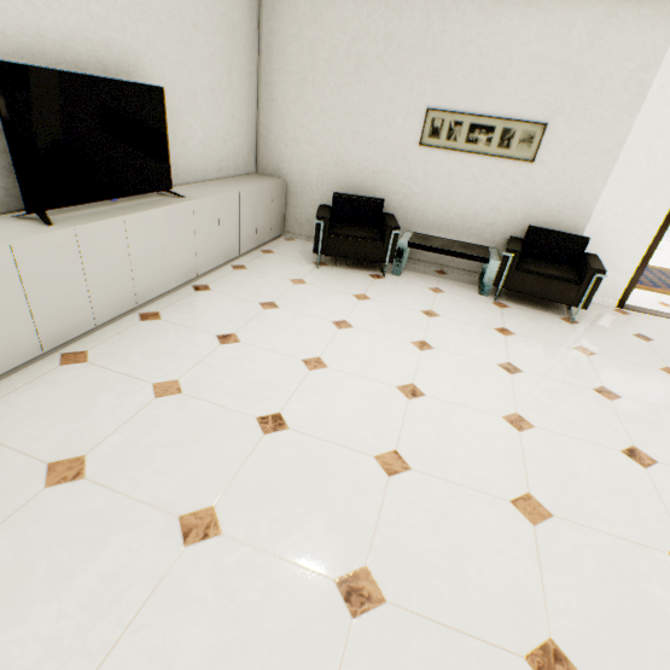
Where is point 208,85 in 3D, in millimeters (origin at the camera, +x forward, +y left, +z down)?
(4293, 1371, -2686)

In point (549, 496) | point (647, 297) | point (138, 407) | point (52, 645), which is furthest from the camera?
point (647, 297)

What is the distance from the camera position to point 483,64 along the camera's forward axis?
4.45 m

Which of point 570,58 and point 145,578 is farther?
point 570,58

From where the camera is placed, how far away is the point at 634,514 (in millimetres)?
2070

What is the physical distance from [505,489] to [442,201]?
13.2 feet

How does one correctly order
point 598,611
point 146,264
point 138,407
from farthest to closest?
point 146,264 → point 138,407 → point 598,611

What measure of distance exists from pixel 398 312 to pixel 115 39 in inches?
130

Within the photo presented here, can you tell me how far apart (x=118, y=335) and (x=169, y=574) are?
203cm

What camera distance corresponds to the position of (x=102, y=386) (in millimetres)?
2409

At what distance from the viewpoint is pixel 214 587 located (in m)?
1.46

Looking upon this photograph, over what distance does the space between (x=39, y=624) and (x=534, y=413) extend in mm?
2912

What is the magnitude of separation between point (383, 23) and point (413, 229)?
230 centimetres

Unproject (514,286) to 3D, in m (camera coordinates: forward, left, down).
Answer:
(4.50, -2.06, -0.54)

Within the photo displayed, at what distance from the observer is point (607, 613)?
1581mm

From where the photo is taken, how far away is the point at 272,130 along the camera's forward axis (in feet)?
17.8

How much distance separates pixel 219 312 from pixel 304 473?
198 cm

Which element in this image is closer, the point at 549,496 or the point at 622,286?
the point at 549,496

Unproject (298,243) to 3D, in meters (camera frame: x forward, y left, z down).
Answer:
(5.73, 0.54, -1.33)

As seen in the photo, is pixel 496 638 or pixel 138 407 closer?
pixel 496 638

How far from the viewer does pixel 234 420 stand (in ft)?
7.54

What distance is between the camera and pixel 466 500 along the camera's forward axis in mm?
2004

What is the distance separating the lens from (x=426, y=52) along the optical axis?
179 inches
